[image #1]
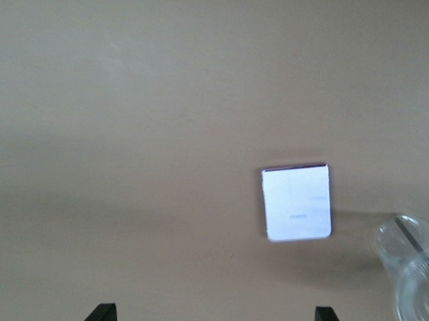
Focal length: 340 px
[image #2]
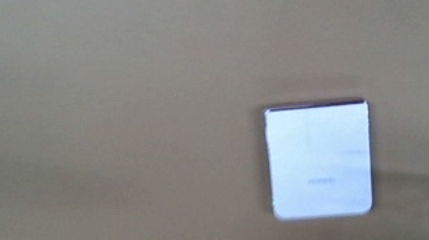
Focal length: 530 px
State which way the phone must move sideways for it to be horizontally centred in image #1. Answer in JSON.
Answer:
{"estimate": "left"}
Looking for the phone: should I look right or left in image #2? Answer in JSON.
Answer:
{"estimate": "right"}
